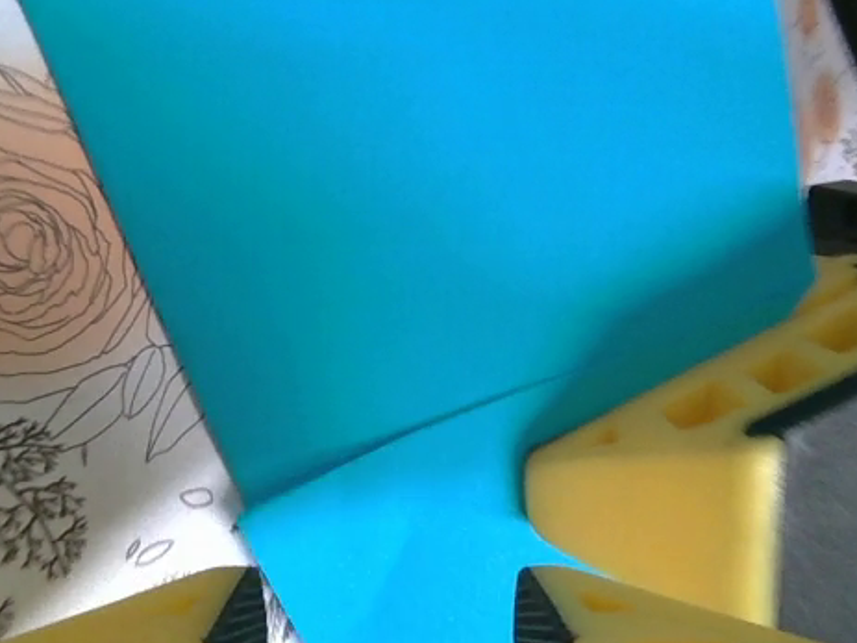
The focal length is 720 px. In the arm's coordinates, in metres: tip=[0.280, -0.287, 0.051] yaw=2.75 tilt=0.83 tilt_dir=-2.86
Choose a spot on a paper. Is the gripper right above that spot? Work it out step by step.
Paper: at (408, 165)
Going straight down, the gripper lands at: (256, 547)
Error right in the picture: about 0.019 m
Error up in the picture: about 0.062 m
Picture right, in the arm's axes = (cos(yaw), sin(yaw)) = (cos(2.75), sin(2.75)) = (-0.924, 0.382)
Picture up, in the arm's axes = (-sin(yaw), cos(yaw)) = (-0.382, -0.924)
Move = error right * picture right + error up * picture up = 0.019 * (-0.924, 0.382) + 0.062 * (-0.382, -0.924) = (-0.041, -0.050) m
Target = tip + move = (0.280, -0.287) + (-0.041, -0.050) = (0.239, -0.337) m
Distance to move = sqrt((-0.041)^2 + (-0.050)^2) = 0.065 m
Lined up (within 0.02 m)? 0.065 >= 0.02, so no
